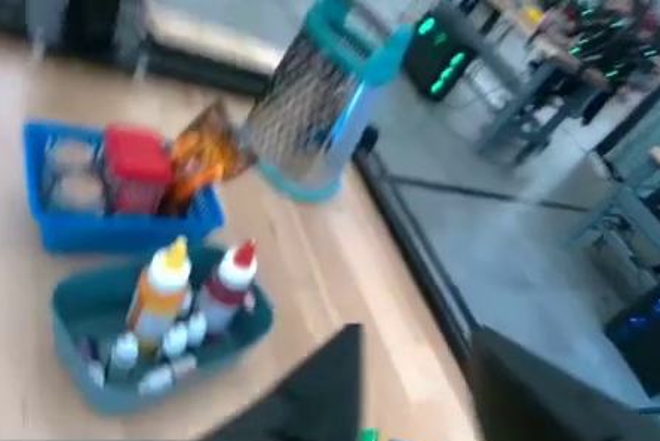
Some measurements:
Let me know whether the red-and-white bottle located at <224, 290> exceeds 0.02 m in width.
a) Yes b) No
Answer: a) Yes
